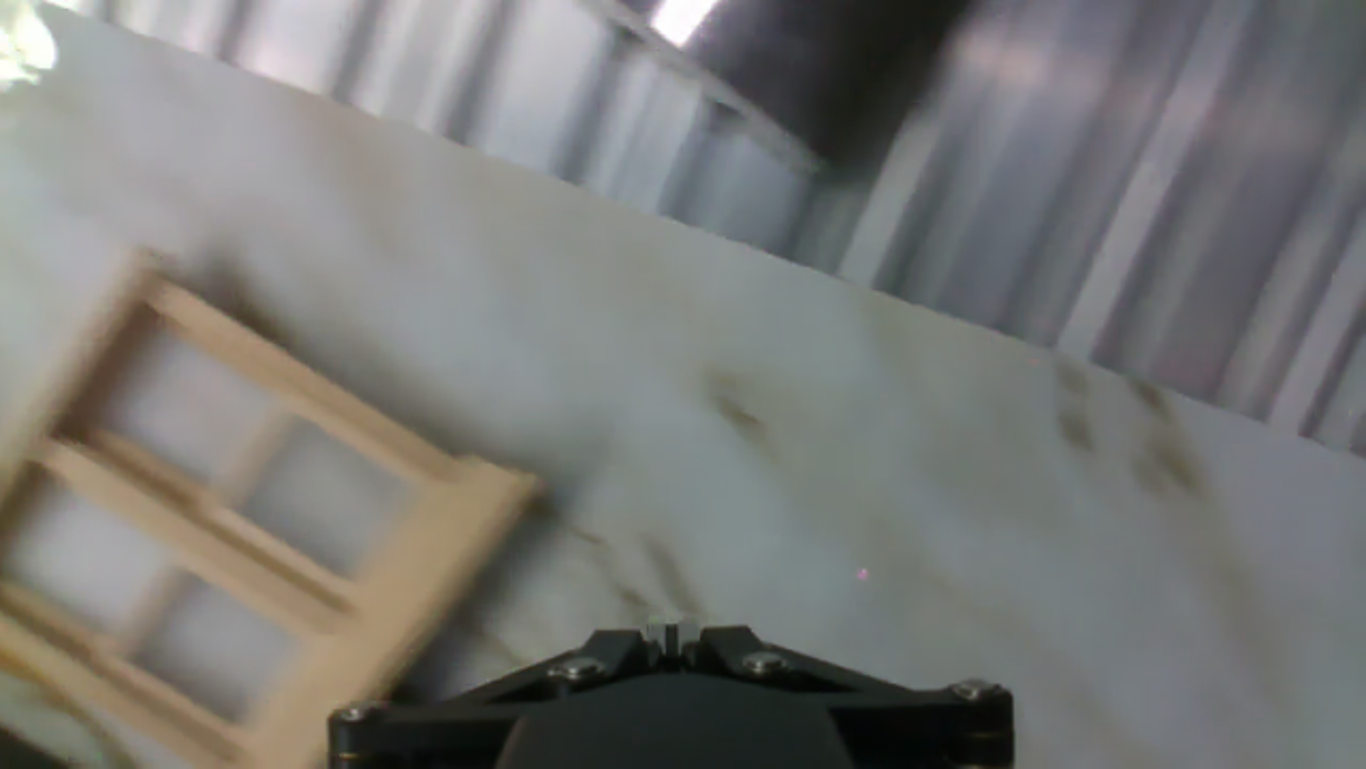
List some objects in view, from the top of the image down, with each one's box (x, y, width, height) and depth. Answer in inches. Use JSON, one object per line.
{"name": "dark metal object", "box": [595, 0, 372, 158], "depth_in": 12.3}
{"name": "wooden window frame", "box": [0, 252, 538, 517], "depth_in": 12.7}

